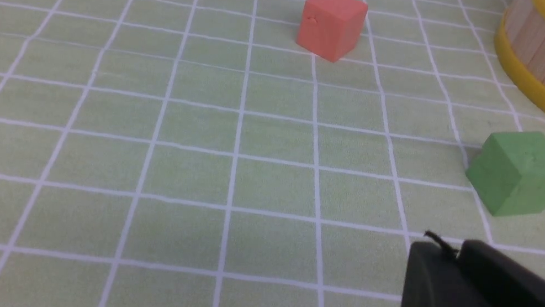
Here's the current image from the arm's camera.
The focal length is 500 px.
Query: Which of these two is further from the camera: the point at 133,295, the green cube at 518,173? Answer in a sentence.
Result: The more distant is the green cube at 518,173.
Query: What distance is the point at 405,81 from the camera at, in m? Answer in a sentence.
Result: The camera is 0.373 m from the point at 405,81.
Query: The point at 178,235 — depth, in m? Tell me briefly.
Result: Around 0.242 m.
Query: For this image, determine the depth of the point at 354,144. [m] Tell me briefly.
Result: 0.313 m, roughly.
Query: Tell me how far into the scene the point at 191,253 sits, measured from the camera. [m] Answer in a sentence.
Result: It's about 0.236 m away.
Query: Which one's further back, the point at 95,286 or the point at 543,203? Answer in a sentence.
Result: It's the point at 543,203.
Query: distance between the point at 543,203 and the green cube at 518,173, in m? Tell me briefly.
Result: 0.037 m
